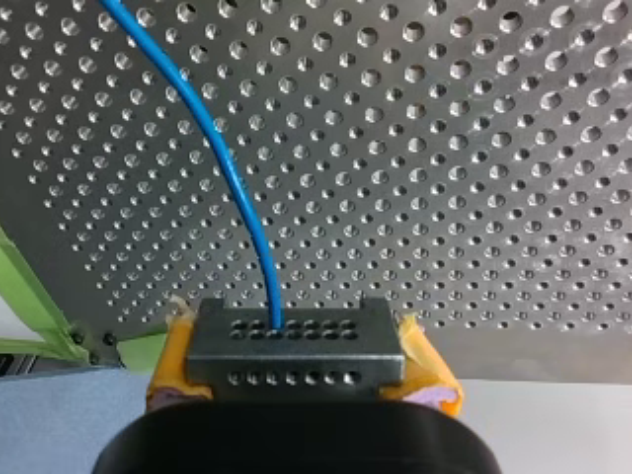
What distance separates the surface at 599,103 from the camera (m)?

0.282

Which one's nearer, the surface at 512,356 or the surface at 42,178?

surface at 42,178

What's farther from the viewpoint: the surface at 24,344 or the surface at 356,425?

surface at 24,344

